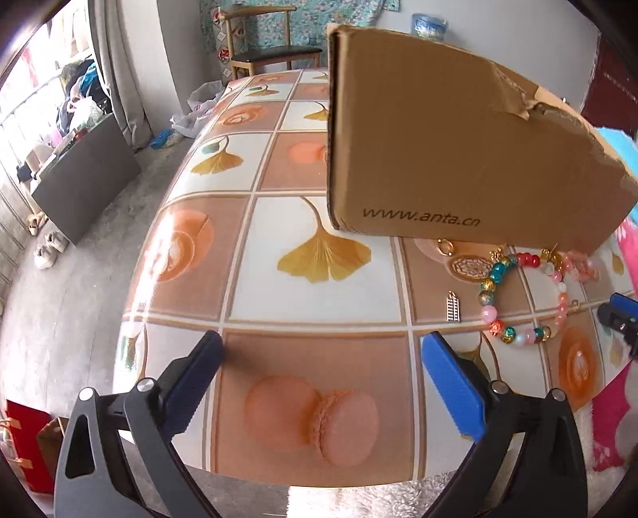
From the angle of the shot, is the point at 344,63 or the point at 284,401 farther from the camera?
the point at 284,401

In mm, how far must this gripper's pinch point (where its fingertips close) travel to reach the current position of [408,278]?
59

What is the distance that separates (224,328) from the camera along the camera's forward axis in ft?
0.392

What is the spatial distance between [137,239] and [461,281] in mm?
990

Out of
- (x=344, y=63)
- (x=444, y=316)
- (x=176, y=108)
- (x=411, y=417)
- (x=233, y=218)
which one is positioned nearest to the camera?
(x=344, y=63)

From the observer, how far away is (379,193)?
4.75 inches

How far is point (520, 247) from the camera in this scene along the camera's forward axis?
0.149 metres

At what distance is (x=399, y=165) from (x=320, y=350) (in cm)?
9.6

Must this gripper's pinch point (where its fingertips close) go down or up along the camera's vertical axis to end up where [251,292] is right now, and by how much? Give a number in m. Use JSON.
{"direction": "up", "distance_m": 0.022}

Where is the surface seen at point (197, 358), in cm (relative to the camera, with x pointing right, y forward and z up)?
(-5.0, 8.7, -3.6)

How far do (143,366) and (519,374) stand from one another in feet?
0.722

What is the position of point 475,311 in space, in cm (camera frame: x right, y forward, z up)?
(9.3, 12.4, -2.5)

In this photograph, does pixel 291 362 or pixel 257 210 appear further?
pixel 257 210

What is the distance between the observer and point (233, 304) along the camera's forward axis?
127 mm

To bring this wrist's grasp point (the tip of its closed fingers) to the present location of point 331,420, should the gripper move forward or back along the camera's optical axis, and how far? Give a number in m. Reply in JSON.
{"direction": "back", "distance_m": 0.033}

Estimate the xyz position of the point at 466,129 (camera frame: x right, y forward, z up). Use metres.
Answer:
(0.065, 0.082, 0.062)

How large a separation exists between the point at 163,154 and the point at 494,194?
1.454 meters

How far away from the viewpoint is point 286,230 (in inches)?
6.04

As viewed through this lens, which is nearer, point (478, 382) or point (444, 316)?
point (478, 382)

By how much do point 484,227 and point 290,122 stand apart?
0.216 metres

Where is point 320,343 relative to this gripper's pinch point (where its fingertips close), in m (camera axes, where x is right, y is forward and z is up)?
(0.000, -0.013, -0.002)

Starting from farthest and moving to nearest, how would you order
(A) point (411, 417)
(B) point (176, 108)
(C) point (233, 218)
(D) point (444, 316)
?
(B) point (176, 108) > (C) point (233, 218) > (D) point (444, 316) > (A) point (411, 417)

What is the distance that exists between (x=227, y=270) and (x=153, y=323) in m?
0.057

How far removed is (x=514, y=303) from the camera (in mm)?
126

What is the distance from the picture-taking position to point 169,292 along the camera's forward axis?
0.129m

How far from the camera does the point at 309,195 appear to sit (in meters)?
0.170

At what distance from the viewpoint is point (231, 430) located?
0.305 ft
